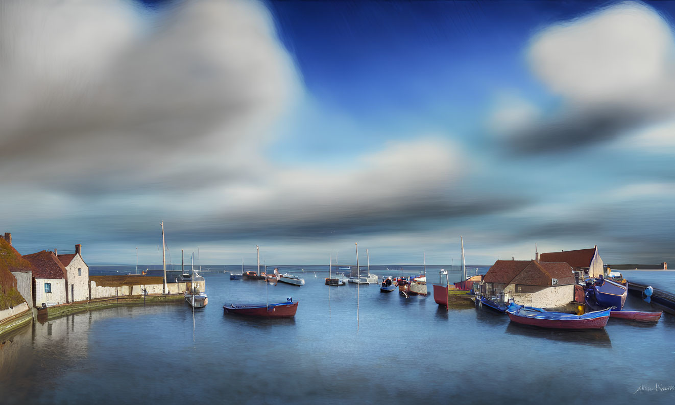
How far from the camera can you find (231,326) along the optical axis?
2301 inches

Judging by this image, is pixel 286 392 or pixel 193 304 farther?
pixel 193 304

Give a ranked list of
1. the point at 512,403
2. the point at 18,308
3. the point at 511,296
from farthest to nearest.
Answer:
the point at 511,296 → the point at 18,308 → the point at 512,403

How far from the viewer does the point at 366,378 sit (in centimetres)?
3338

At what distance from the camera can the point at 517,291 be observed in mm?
68938

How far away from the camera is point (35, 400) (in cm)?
2675

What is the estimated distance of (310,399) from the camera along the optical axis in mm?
28375

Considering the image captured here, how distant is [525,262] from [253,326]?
2064 inches

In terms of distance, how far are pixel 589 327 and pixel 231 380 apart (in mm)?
47116

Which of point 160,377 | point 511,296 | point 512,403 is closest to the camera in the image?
point 512,403

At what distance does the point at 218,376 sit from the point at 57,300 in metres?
48.2

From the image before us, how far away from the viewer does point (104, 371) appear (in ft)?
111

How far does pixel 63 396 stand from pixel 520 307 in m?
57.5

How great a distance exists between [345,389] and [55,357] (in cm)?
2857

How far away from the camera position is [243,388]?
30.4 m

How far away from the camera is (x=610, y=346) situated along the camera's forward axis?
45.0 metres

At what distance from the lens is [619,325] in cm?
5838

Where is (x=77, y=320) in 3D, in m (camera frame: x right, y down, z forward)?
(-39.22, 17.86, 59.22)

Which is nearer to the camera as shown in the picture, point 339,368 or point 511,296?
point 339,368

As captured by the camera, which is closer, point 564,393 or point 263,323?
point 564,393

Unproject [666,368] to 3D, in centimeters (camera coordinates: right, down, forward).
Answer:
(3066, 1553, 3666)

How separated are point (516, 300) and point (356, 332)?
1223 inches

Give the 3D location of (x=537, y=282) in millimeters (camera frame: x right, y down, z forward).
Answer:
(33841, 13571, 66500)
